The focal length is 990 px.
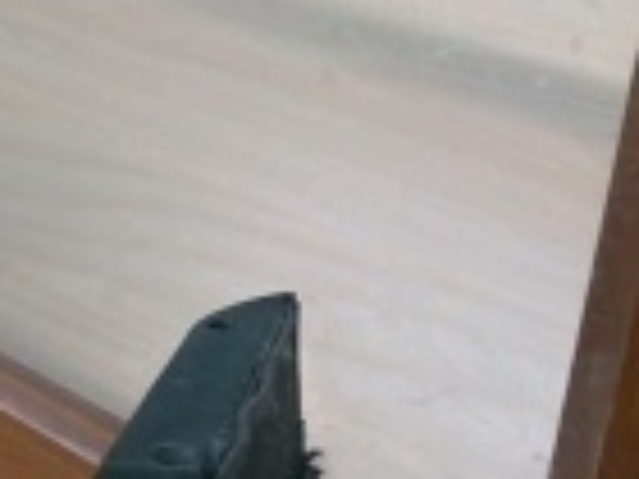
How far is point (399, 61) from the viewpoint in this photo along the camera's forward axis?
0.938 feet

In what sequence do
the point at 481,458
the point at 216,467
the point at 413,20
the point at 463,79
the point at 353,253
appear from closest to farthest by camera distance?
the point at 216,467 → the point at 481,458 → the point at 353,253 → the point at 463,79 → the point at 413,20

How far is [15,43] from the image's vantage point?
13.07 inches

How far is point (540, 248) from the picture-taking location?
23.0 cm

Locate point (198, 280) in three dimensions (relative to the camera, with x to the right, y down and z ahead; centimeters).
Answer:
(-2.9, 1.0, 24.6)

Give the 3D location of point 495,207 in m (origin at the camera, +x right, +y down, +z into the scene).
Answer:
(0.044, -0.008, 0.241)

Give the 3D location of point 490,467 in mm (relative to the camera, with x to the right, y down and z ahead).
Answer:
(35, 46, 196)

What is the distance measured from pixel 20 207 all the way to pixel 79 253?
0.03 meters

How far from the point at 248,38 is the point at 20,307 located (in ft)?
0.35

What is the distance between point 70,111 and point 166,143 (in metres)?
0.04

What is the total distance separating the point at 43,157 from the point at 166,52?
50mm

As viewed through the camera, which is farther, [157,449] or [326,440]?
[326,440]

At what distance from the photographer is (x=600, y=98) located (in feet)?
0.85

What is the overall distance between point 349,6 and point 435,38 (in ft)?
0.11

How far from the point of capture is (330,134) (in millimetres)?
271

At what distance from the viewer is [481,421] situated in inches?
8.00

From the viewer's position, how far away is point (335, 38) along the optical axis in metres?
0.30

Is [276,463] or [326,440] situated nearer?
[276,463]

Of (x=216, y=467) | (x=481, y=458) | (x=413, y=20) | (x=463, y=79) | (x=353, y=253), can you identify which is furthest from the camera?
(x=413, y=20)

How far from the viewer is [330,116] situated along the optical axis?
0.908ft

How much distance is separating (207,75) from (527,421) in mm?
151

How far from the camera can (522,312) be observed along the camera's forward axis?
0.22 m

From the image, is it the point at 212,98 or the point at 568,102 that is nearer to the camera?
the point at 568,102
